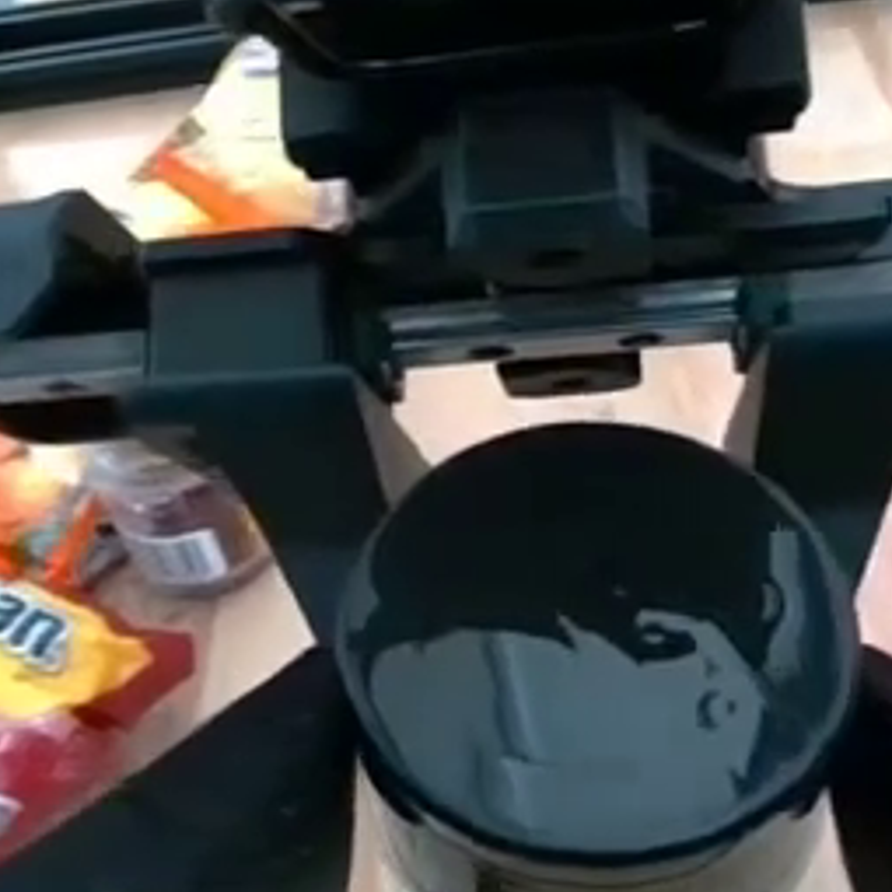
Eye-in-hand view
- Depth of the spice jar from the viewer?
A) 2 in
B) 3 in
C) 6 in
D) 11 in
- D)
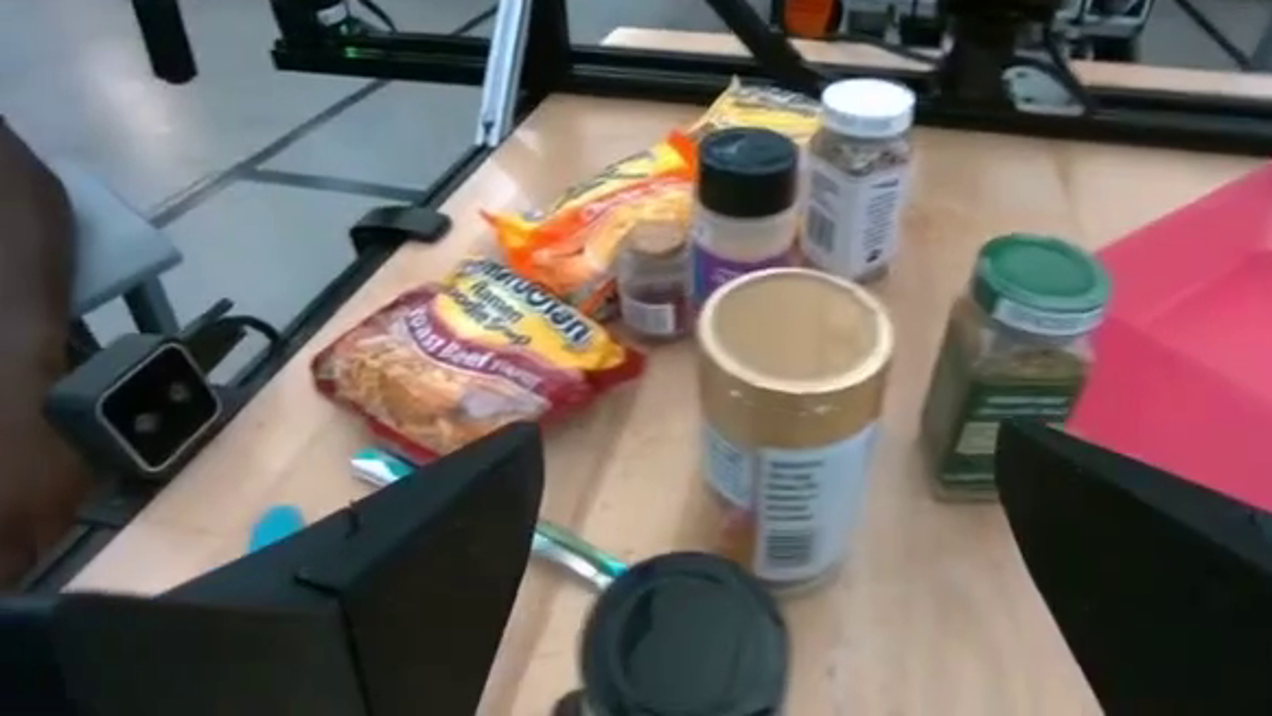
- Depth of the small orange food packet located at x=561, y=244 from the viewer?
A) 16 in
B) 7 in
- A)
